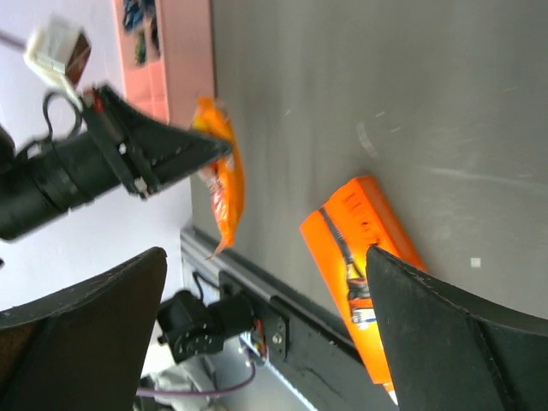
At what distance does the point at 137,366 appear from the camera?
0.381 ft

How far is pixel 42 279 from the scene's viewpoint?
0.643 meters

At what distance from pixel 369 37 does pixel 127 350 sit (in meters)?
0.295

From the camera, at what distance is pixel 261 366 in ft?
1.817

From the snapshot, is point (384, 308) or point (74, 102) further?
point (74, 102)

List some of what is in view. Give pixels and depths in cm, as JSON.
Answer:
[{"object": "long orange box", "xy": [360, 240], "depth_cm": 30.8}]

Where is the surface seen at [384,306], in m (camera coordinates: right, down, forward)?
(0.042, 0.037, 0.125)

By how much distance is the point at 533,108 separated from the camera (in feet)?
0.669

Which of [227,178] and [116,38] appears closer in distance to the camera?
[227,178]

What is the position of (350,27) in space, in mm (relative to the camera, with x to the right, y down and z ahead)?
(69, -163, 301)

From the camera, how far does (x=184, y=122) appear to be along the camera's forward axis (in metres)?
0.497

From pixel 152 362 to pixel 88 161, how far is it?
284mm

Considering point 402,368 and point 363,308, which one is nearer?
point 402,368

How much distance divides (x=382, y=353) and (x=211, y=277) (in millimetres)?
422

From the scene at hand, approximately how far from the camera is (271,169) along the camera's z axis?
0.441 m

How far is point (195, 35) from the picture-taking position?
1.574ft

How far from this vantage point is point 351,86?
1.026ft

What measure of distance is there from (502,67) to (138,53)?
585 mm
